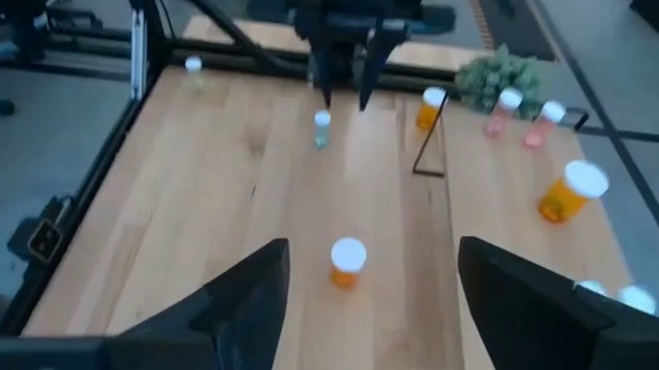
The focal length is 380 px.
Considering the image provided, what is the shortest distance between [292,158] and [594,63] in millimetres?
2773

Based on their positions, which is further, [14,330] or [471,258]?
[14,330]

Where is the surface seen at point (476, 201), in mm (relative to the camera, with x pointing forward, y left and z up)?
(441, -175, -20)

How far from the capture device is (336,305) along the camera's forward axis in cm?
49.6

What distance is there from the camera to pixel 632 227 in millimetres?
1636

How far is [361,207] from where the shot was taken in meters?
0.599

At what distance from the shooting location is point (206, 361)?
5.4 cm

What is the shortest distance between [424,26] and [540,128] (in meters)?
0.266

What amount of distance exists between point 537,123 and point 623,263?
0.201 meters

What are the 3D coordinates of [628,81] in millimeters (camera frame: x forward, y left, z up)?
(2410, -1979, 687)

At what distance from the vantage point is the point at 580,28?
2801 mm

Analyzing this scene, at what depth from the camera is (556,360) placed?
0.212ft

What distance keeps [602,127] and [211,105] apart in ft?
7.377

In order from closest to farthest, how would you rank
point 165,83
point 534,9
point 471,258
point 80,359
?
point 80,359 → point 471,258 → point 165,83 → point 534,9

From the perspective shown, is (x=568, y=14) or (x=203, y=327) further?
(x=568, y=14)

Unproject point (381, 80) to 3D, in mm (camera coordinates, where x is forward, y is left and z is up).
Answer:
(778, -108, 217)

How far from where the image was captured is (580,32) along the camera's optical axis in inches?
108.76

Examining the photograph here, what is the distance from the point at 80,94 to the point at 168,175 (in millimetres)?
1535

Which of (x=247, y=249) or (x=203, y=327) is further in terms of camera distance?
(x=247, y=249)

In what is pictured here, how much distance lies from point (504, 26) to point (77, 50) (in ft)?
9.133

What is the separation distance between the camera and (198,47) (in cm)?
78.2

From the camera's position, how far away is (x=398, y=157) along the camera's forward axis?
673mm

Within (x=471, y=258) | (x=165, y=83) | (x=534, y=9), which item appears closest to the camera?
(x=471, y=258)
